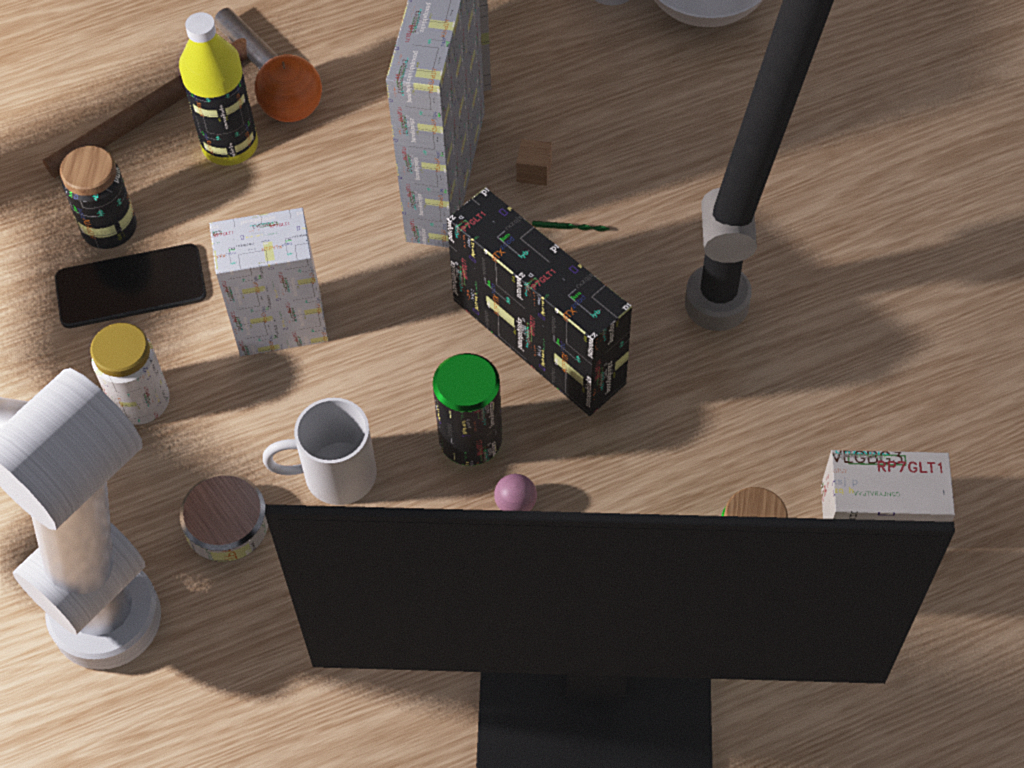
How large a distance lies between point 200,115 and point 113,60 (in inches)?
8.60

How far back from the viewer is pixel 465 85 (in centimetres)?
188.4

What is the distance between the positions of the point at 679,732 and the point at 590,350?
0.375m

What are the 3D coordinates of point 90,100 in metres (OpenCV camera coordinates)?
(-0.492, -0.331, 2.076)

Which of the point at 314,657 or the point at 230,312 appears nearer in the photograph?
the point at 314,657

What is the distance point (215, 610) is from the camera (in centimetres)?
175.0

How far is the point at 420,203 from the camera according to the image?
189.8cm

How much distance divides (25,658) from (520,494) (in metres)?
0.508

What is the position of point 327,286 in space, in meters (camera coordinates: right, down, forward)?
(-0.201, -0.106, 1.940)

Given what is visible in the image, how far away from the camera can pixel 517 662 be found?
5.176ft

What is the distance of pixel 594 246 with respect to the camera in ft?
6.430

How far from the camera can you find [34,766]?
1674 mm

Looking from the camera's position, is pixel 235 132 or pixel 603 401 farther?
pixel 235 132

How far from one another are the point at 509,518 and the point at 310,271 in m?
0.543

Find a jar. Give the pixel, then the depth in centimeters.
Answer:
(98, 197), 188.6 centimeters

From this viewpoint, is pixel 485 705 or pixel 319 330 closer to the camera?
pixel 485 705

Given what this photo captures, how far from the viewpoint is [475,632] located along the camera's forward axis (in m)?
1.521

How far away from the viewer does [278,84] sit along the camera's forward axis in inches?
78.66
